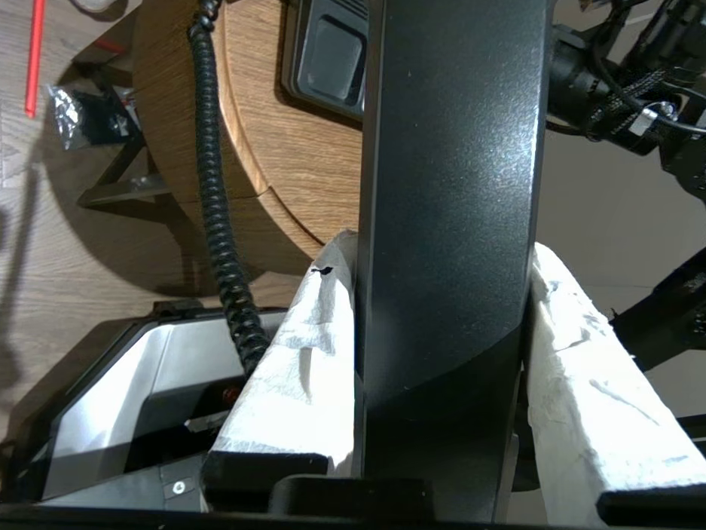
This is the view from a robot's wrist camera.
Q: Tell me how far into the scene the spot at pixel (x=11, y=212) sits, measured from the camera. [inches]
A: I'd say 31.6 in.
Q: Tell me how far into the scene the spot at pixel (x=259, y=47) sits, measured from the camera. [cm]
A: The spot at pixel (x=259, y=47) sits about 39.4 cm away.
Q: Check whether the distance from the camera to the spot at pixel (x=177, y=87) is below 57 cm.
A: yes
